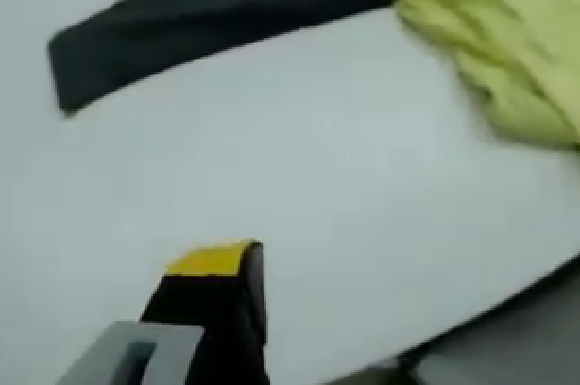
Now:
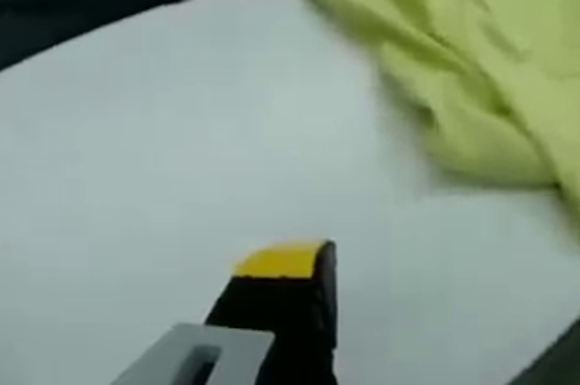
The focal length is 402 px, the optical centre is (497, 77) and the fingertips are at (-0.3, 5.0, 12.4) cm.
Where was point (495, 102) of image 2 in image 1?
[535, 89]
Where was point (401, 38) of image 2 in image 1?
[469, 47]
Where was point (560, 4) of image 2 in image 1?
out of view
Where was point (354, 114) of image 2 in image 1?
[436, 99]
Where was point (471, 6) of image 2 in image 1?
[517, 26]
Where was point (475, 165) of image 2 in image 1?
[521, 130]
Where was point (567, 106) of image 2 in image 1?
out of view
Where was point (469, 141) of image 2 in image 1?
[518, 114]
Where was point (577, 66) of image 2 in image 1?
out of view
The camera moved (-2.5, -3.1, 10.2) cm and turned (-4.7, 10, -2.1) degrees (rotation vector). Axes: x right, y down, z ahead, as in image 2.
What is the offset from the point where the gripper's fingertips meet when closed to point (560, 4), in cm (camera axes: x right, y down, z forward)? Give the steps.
Match in image 1: out of view, so can't triangulate
Depth by eye ≈ 31.8 cm
Right of the camera = (x - centre x) × depth / focal length = (560 - 497) × 31.8 / 402 = 5.0 cm
Down from the camera = (y - centre y) × depth / focal length = (4 - 77) × 31.8 / 402 = -5.8 cm
Offset = (right, down, depth) - fingertips = (5.0, -5.8, 31.8) - (-0.3, 5.0, 12.4) = (5.3, -10.8, 19.4) cm
Is that point where the fingertips would close? no
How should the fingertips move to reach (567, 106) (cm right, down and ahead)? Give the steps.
Match in image 1: out of view, so can't triangulate
Depth by eye ≈ 24.2 cm
Right of the camera = (x - centre x) × depth / focal length = (567 - 497) × 24.2 / 402 = 4.2 cm
Down from the camera = (y - centre y) × depth / focal length = (106 - 77) × 24.2 / 402 = 1.7 cm
Offset = (right, down, depth) - fingertips = (4.2, 1.7, 24.2) - (-0.3, 5.0, 12.4) = (4.5, -3.3, 11.8) cm
Is that point where the fingertips would close? no
